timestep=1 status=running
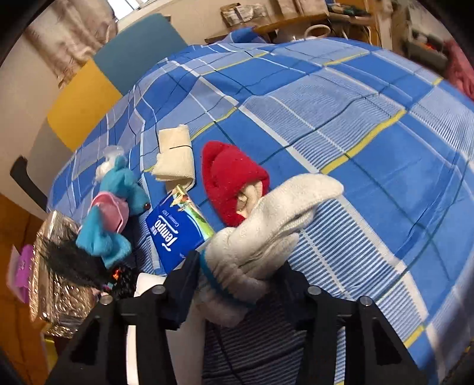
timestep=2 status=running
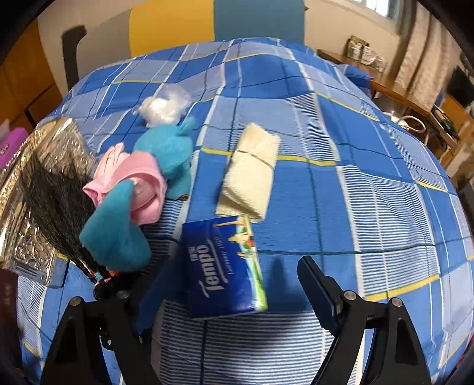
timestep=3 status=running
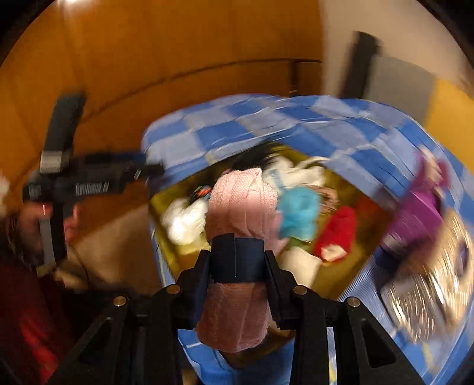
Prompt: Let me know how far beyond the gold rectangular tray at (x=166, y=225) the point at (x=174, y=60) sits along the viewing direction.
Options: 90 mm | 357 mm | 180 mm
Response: 357 mm

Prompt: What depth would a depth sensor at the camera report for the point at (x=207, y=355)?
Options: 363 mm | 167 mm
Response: 167 mm

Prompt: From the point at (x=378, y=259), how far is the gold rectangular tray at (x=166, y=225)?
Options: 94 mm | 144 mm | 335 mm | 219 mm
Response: 335 mm

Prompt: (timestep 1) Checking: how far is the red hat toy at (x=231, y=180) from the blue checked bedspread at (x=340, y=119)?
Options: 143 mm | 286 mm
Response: 143 mm

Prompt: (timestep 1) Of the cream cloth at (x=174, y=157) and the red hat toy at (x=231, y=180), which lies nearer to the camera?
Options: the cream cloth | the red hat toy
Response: the red hat toy

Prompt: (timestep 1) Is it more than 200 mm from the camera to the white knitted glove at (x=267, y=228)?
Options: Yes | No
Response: No

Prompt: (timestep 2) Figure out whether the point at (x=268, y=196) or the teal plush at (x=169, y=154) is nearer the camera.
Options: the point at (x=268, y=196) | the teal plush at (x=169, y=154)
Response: the teal plush at (x=169, y=154)

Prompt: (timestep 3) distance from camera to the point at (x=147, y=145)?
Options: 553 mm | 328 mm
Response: 553 mm

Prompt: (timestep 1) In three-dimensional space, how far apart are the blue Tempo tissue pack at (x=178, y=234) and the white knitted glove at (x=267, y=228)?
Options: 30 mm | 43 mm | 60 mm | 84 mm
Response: 84 mm

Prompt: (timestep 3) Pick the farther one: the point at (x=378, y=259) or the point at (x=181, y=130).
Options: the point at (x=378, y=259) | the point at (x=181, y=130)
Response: the point at (x=181, y=130)

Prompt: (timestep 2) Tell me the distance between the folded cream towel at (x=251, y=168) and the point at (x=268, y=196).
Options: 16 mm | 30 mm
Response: 30 mm

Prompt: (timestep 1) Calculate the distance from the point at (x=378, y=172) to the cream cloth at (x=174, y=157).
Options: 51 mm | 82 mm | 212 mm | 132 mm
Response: 212 mm

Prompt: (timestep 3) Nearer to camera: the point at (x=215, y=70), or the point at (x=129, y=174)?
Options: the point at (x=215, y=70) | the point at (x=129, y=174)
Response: the point at (x=129, y=174)

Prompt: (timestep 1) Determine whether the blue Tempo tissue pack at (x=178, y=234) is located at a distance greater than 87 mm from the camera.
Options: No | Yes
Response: Yes

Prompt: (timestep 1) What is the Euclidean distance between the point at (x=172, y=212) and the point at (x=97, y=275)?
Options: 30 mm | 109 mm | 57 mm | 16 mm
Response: 109 mm

